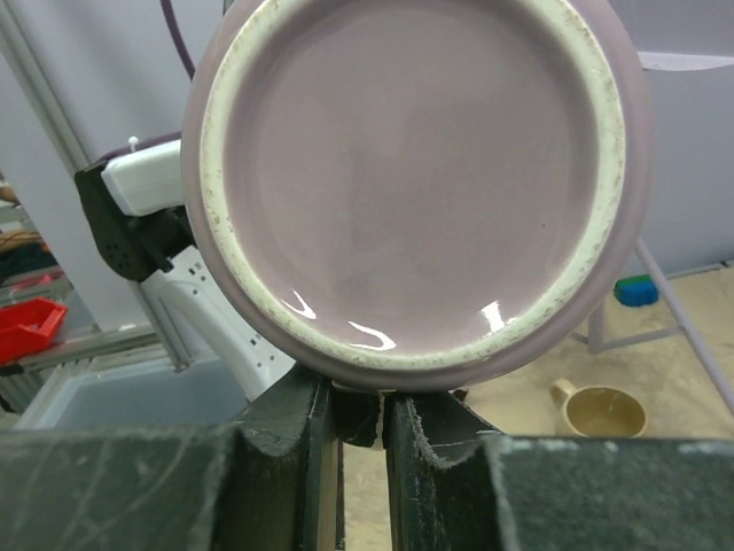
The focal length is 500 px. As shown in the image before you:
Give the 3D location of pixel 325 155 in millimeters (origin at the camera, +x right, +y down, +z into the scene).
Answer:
(-8, -23, 95)

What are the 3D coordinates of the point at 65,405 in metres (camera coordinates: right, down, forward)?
(-0.559, 0.241, 0.913)

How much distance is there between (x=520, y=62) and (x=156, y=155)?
416 mm

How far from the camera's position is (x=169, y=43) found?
0.676m

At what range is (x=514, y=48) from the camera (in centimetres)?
8.6

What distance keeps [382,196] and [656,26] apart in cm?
42.3

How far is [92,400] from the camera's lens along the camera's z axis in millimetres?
910

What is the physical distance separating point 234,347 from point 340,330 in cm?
48.9

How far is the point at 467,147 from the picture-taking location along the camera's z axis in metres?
0.092

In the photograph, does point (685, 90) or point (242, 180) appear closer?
point (242, 180)

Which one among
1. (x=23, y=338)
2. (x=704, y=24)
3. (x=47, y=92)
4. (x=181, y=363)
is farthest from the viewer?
(x=23, y=338)

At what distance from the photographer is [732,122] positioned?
760mm

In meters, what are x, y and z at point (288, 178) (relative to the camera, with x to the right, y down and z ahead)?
(-0.015, -0.019, 0.096)

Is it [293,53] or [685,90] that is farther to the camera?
[685,90]

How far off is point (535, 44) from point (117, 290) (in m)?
0.921

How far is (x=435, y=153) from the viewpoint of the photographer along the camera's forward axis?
93mm

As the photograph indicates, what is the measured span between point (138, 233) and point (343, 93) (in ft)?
1.515

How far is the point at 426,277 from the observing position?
9.6cm

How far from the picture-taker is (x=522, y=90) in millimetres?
87

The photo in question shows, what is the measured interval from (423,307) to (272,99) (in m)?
0.048

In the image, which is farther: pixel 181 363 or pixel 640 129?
pixel 181 363

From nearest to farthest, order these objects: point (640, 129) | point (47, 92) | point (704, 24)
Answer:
point (640, 129) → point (704, 24) → point (47, 92)

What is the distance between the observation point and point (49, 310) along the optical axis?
1207 mm
